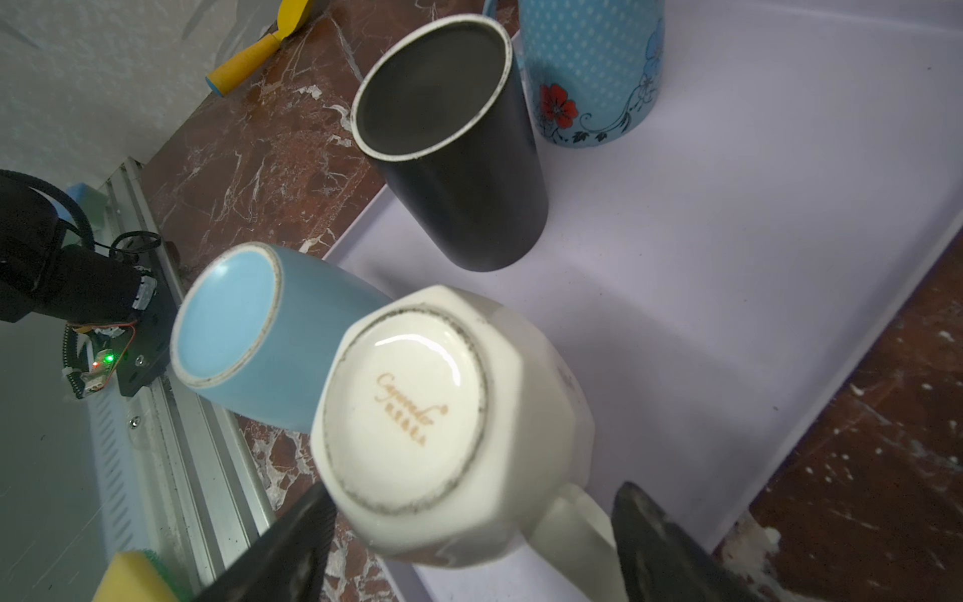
Q: What lateral and vertical jog brings the TCP onto the line toward the red flower decal seen at column 559, row 111? Report lengths in cm.
A: right: 5.9 / up: 9.2
Q: how far left-right is the lilac tray seen at column 747, row 233 relative to the hand
Report lengths in cm.
A: right: 14.3
Q: what's the in-plane offset to the black mug seen at column 439, row 114 from the tool tip's line
Report lengths in cm.
A: left: 1.0 / up: 9.0
Q: For the fingertips to meet the white mug seen at column 453, row 431, what sideways, vertical and forward/back shift is required? Report lengths in cm.
A: left: 0.3 / up: 3.0 / back: 0.6
Q: How far must you still advance to be level with the black mug seen at column 439, row 114? Report lengths in cm. Digits only.
A: 10.0
